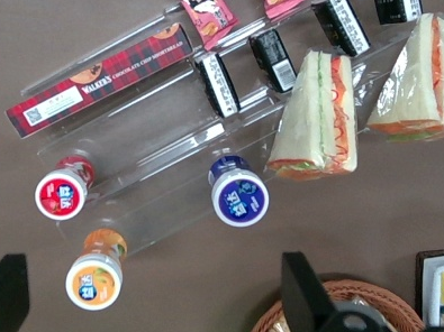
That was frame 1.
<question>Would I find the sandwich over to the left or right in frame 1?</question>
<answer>right</answer>
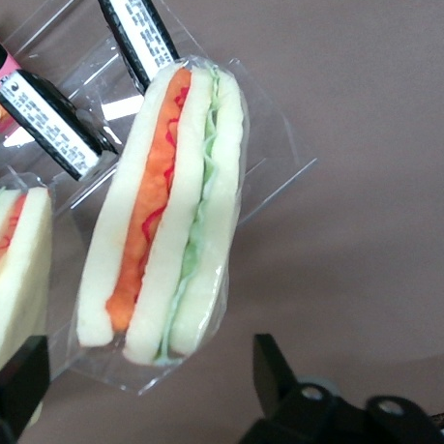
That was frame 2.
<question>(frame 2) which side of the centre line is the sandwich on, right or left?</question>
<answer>left</answer>
